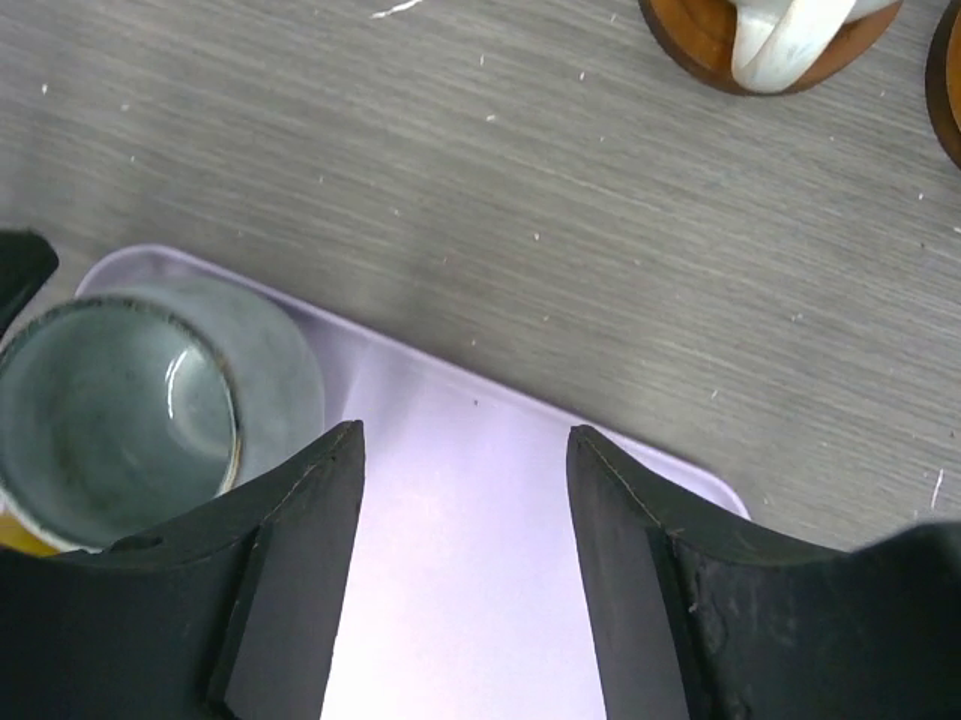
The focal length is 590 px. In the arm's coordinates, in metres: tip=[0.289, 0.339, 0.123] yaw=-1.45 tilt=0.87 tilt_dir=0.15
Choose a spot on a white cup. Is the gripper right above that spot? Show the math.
White cup: pixel (783, 33)
Spot straight below the gripper: (477, 407)
Gap right in the image: about 0.092 m
Gap up in the image: about 0.115 m
Image right, in the arm's axes = (cos(yaw), sin(yaw)) = (cos(-1.45), sin(-1.45)) = (0.121, -0.993)
Image up, in the arm's axes = (-sin(yaw), cos(yaw)) = (0.993, 0.121)
Move = gap right * image right + gap up * image up = 0.092 * (0.121, -0.993) + 0.115 * (0.993, 0.121) = (0.125, -0.077) m
Goal = tip + move = (0.289, 0.339) + (0.125, -0.077) = (0.414, 0.262) m
Length of the move = sqrt(0.125^2 + (-0.077)^2) = 0.147 m
Lined up (within 0.02 m)? 0.147 >= 0.02, so no
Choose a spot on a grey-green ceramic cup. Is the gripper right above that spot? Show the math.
Grey-green ceramic cup: pixel (152, 396)
Spot straight below the gripper: (477, 407)
Gap right in the image: about -0.133 m
Gap up in the image: about 0.006 m
Image right, in the arm's axes = (cos(yaw), sin(yaw)) = (cos(-1.45), sin(-1.45)) = (0.121, -0.993)
Image up, in the arm's axes = (-sin(yaw), cos(yaw)) = (0.993, 0.121)
Move = gap right * image right + gap up * image up = -0.133 * (0.121, -0.993) + 0.006 * (0.993, 0.121) = (-0.010, 0.133) m
Goal = tip + move = (0.289, 0.339) + (-0.010, 0.133) = (0.279, 0.472) m
Length of the move = sqrt((-0.010)^2 + 0.133^2) = 0.133 m
Lined up (within 0.02 m)? 0.133 >= 0.02, so no
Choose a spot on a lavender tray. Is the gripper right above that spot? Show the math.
Lavender tray: pixel (466, 626)
Spot straight below the gripper: (477, 407)
Gap right in the image: about -0.006 m
Gap up in the image: about -0.098 m
Image right, in the arm's axes = (cos(yaw), sin(yaw)) = (cos(-1.45), sin(-1.45)) = (0.121, -0.993)
Image up, in the arm's axes = (-sin(yaw), cos(yaw)) = (0.993, 0.121)
Move = gap right * image right + gap up * image up = -0.006 * (0.121, -0.993) + (-0.098) * (0.993, 0.121) = (-0.098, -0.006) m
Goal = tip + move = (0.289, 0.339) + (-0.098, -0.006) = (0.191, 0.333) m
Length of the move = sqrt((-0.098)^2 + (-0.006)^2) = 0.098 m
Lined up (within 0.02 m)? 0.098 >= 0.02, so no
